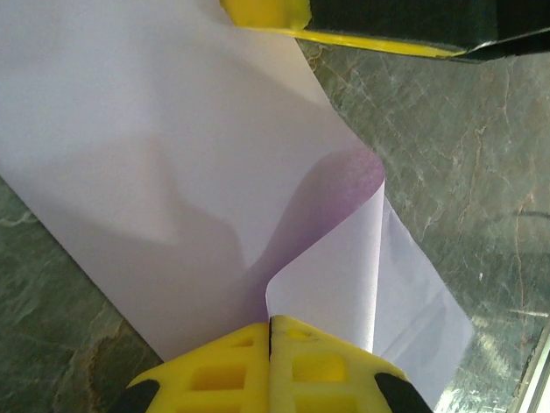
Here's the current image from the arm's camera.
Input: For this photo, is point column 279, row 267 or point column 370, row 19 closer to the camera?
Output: Point column 370, row 19
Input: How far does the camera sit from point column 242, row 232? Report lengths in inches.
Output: 4.0 inches
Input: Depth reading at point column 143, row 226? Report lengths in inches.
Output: 3.4 inches
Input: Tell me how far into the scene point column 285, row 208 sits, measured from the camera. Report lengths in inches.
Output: 4.4 inches
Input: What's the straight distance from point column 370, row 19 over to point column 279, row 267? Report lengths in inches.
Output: 2.8 inches
